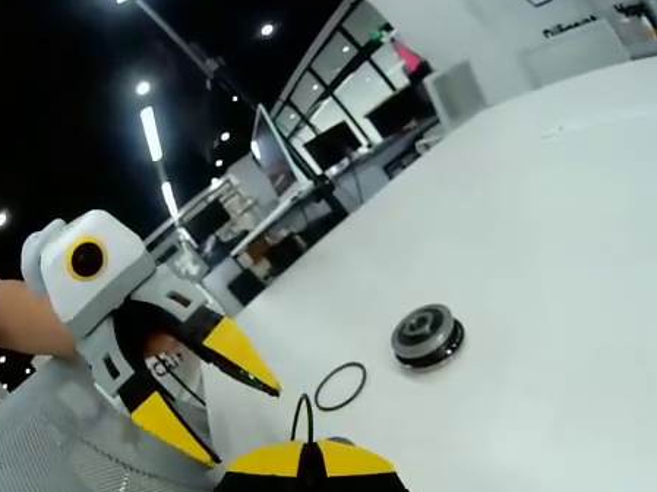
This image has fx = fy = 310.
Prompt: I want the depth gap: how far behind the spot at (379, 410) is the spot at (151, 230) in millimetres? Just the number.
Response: 4447

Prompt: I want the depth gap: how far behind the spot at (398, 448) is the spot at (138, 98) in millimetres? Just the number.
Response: 2102

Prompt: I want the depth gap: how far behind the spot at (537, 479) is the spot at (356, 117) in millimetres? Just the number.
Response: 3801

